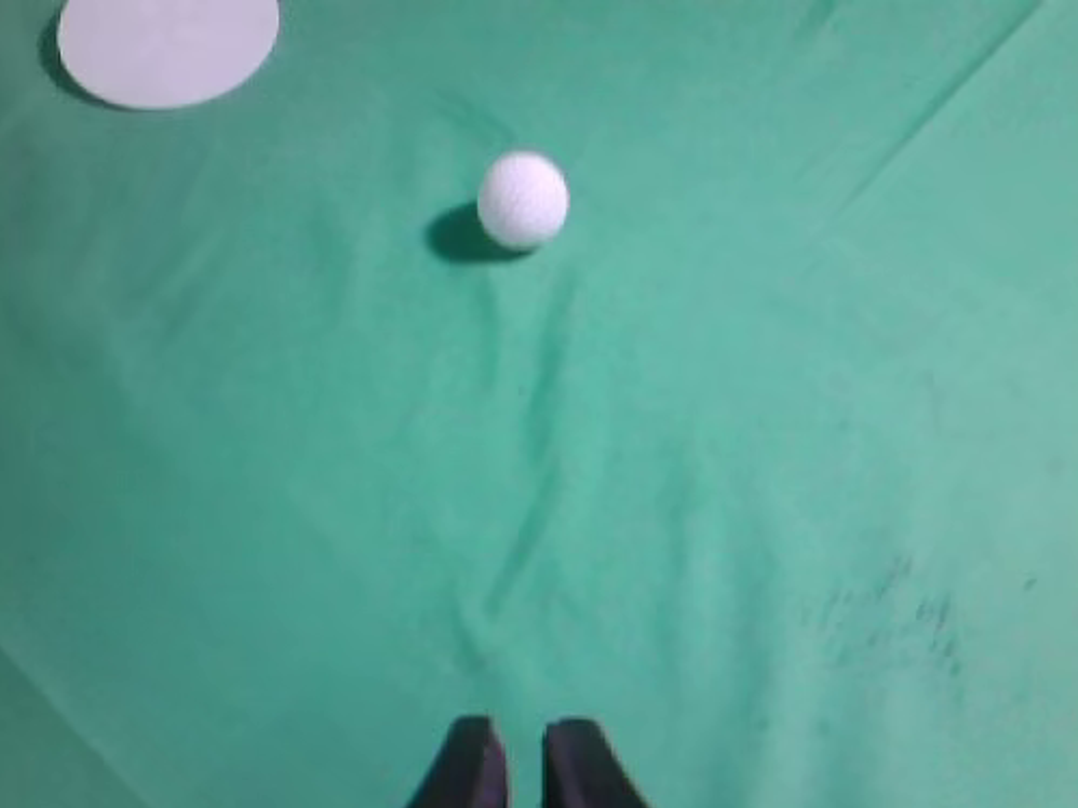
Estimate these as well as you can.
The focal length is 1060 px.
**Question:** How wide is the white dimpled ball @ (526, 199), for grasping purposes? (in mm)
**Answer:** 40 millimeters.

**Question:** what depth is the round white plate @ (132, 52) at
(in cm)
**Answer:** 57.8 centimeters.

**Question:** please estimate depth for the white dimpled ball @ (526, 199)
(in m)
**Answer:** 0.461 meters.

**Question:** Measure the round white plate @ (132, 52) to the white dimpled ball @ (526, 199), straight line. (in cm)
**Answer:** 26.6 centimeters.

